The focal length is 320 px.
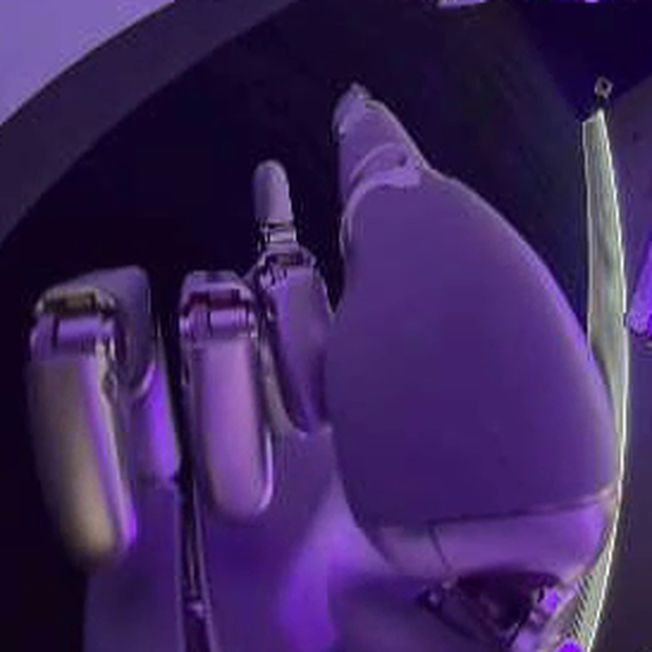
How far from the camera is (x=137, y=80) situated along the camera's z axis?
0.250 metres

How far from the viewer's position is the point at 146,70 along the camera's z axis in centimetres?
25.2

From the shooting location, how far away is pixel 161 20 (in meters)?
0.210

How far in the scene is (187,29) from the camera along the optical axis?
0.253 m

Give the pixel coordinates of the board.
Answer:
[8,3]

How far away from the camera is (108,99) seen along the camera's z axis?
0.763 ft

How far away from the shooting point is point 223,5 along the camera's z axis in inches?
10.59

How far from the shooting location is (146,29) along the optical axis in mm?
205
